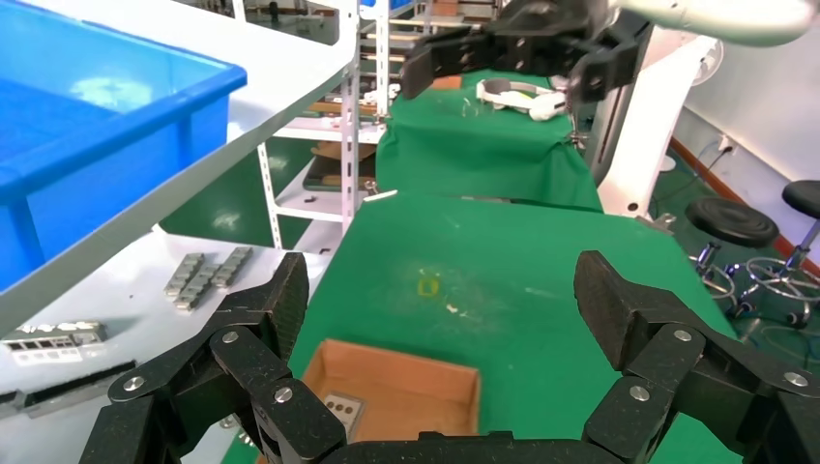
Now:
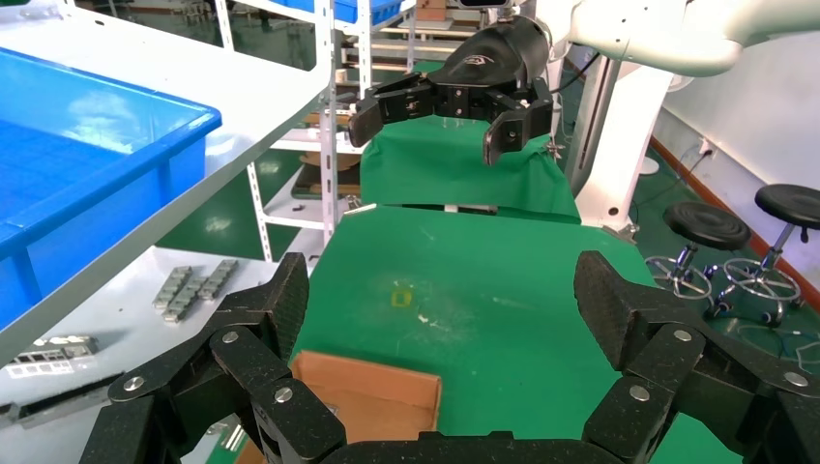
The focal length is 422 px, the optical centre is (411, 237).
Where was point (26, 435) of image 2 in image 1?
[32, 424]
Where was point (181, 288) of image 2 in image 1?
[193, 275]
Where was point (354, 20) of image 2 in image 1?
[372, 3]
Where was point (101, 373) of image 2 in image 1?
[110, 362]
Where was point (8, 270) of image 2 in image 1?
[5, 221]
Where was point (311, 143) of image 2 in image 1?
[326, 132]
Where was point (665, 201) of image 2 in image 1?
[682, 199]
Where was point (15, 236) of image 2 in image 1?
[12, 181]
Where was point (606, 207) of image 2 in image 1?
[625, 202]
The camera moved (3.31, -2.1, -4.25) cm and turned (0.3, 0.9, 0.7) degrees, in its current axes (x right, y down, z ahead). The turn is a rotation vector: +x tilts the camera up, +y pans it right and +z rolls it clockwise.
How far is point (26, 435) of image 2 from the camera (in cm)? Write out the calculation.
In image 1: (32, 424)
Lens distortion: small
Without the rotation = (32, 424) rotated by (-0.3, -0.9, -0.7) degrees = (21, 434)
Parallax in x = 21 - 26 = -5 px, too small to triangulate
Estimated depth ~ 58.4 cm
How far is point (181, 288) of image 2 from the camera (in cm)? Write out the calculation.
In image 1: (193, 275)
Lens distortion: small
Without the rotation = (193, 275) rotated by (-0.3, -0.9, -0.7) degrees = (185, 280)
Parallax in y = 280 - 288 = -8 px, too small to triangulate
Estimated depth ~ 84.7 cm
